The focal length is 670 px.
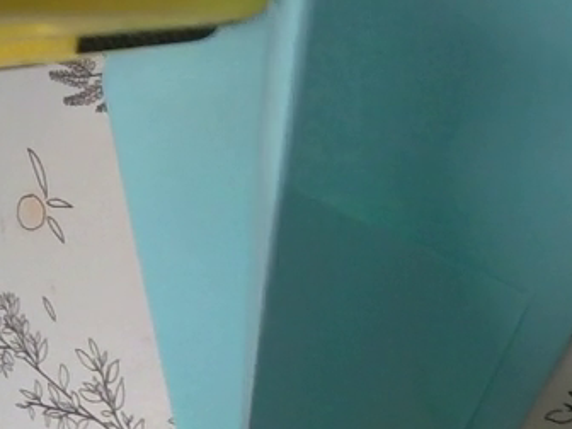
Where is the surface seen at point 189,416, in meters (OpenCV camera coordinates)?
(-0.018, 0.038, 0.122)

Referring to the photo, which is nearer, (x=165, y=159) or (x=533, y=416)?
(x=533, y=416)

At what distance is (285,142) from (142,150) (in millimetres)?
31

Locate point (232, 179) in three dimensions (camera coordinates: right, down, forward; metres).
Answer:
(-0.010, -0.006, 0.121)

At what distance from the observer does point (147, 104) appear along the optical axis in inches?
5.09

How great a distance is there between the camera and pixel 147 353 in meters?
0.127

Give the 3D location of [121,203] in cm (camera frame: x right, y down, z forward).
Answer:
(-3.3, -0.2, 13.1)

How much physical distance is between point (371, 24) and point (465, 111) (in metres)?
0.021

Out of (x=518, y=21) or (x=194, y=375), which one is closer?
(x=518, y=21)

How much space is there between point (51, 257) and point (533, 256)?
3.73 inches

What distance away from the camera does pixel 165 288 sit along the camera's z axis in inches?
4.95

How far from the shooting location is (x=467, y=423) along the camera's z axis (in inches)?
3.95

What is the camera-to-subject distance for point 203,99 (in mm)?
124

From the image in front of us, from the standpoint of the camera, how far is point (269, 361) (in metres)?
0.113

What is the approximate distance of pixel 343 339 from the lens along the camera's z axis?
0.110 metres

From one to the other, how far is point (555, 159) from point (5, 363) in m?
0.118

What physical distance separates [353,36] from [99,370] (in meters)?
0.080

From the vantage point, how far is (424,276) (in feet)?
0.342

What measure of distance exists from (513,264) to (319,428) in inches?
1.61

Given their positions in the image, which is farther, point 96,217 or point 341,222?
point 96,217

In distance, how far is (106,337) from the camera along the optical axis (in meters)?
0.131
